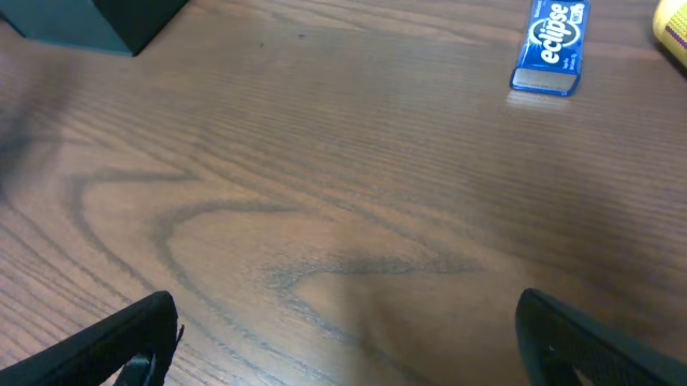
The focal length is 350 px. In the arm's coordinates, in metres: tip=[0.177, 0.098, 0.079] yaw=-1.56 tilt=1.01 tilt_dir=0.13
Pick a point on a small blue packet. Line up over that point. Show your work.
Small blue packet: at (547, 70)
Spot straight below the gripper: (373, 360)
Error right in the picture ≈ 0.121 m
Error up in the picture ≈ 0.164 m
Picture right, in the arm's axes = (cos(yaw), sin(yaw)) = (cos(-1.56), sin(-1.56)) = (0.011, -1.000)
Picture up, in the arm's axes = (-sin(yaw), cos(yaw)) = (1.000, 0.011)
Move = error right * picture right + error up * picture up = 0.121 * (0.011, -1.000) + 0.164 * (1.000, 0.011) = (0.165, -0.119) m
New position = tip + move = (0.177, 0.098) + (0.165, -0.119) = (0.342, -0.021) m
Length of the move = sqrt(0.165^2 + (-0.119)^2) = 0.203 m
Lined up to begin with (within 0.02 m)? 0.203 >= 0.02, so no
